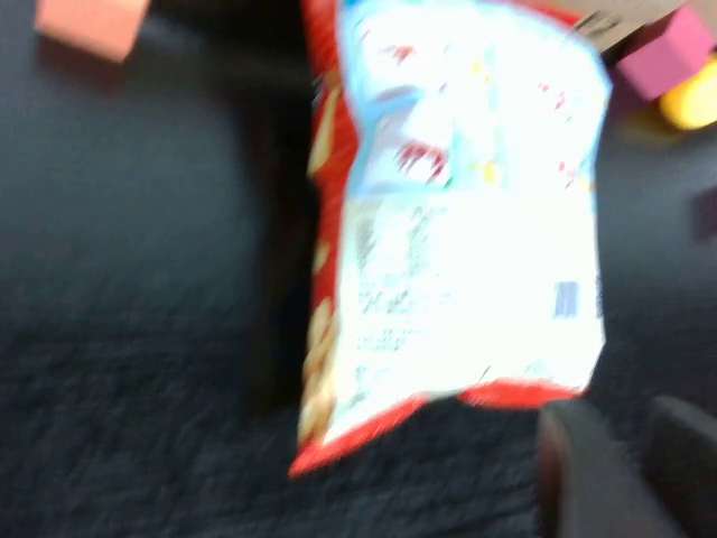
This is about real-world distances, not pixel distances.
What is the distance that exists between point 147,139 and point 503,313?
0.17 meters

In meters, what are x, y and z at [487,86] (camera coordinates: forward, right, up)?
(0.271, 0.053, 0.076)

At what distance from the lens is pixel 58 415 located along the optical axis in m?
0.25

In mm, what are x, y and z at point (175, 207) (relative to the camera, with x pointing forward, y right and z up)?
(288, -76, 30)

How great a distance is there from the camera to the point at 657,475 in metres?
0.11

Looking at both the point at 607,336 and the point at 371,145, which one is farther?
the point at 607,336

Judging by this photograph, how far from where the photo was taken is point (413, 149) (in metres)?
0.25

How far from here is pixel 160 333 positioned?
0.27 metres

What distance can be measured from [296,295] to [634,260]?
23.9 cm

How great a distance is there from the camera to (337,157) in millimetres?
275

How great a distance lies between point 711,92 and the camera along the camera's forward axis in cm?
46.5

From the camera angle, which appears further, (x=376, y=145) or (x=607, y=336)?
(x=607, y=336)

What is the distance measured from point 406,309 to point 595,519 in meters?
0.18

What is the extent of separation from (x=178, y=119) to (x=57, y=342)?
0.11 m

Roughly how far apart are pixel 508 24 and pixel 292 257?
13.6 cm

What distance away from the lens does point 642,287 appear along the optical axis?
425mm

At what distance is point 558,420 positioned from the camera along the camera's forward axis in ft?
0.33

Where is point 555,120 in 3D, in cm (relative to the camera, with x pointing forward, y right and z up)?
(28.9, 8.5, 6.7)

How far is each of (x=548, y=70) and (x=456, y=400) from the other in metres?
0.16

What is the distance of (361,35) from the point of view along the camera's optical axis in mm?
266

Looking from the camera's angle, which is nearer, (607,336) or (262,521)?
(262,521)
